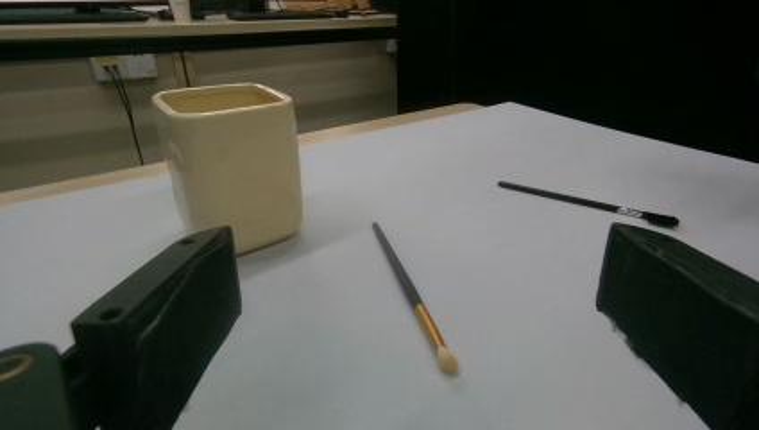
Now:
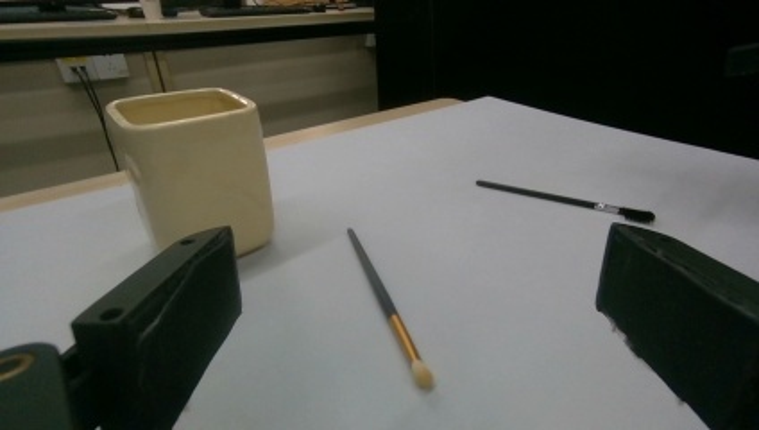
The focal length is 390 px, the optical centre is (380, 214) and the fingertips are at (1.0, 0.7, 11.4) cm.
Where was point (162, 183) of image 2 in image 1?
[201, 171]
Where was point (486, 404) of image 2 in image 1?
[510, 390]
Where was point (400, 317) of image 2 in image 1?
[425, 307]
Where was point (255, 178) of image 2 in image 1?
[288, 170]
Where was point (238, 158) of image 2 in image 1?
[274, 150]
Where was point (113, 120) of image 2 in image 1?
[160, 109]
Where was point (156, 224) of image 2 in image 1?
[194, 211]
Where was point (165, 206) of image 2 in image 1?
[204, 193]
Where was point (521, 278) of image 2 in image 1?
[543, 275]
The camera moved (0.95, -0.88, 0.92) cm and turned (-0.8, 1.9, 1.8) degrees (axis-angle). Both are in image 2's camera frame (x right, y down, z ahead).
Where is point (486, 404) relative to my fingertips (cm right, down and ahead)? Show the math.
In image 1: (510, 390)
Lens distortion: small
With the camera's turn undone = (510, 390) rotated by (0.8, -1.9, -1.8) degrees = (500, 378)
Shift in y = 378 - 404 = -26 px
Pixels from centre = 378 - 214 = 164 px
Depth = (focal length * move down - pixels from centre * move ahead) / shift = (390 * (-0.88) - 164 * 0.92) / (-26) = (-343.2 - 150.88) / (-26) = -494.08 / (-26) = 19.0 cm
Right of the camera = (x - centre x) * depth / focal length = (486 - 380) * 19.0 / 390 = 5.2 cm
Down from the camera = (y - centre y) * depth / focal length = (404 - 214) * 19.0 / 390 = 9.3 cm
Offset = (right, down, depth) - fingertips = (5.2, 9.3, 19.0) - (1.0, 0.7, 11.4) = (4.2, 8.6, 7.6) cm
Would closing now pinch that exact spot? no
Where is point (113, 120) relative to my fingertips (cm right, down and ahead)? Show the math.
In image 1: (160, 109)
Lens distortion: small
With the camera's turn undone = (160, 109) rotated by (0.8, -1.9, -1.8) degrees = (138, 108)
Shift in x = 138 - 113 = 25 px
Pixels from centre = 138 - 380 = -242 px
Depth = (focal length * move right - pixels from centre * move ahead) / shift = (390 * 0.95 - (-242) * 0.92) / 25 = (370.5 - (-222.64)) / 25 = 593.14 / 25 = 23.7 cm
Right of the camera: about -16.4 cm
Down from the camera: about -5.8 cm
Offset = (right, down, depth) - fingertips = (-16.4, -5.8, 23.7) - (1.0, 0.7, 11.4) = (-17.4, -6.5, 12.3) cm
Would closing now pinch that exact spot? no
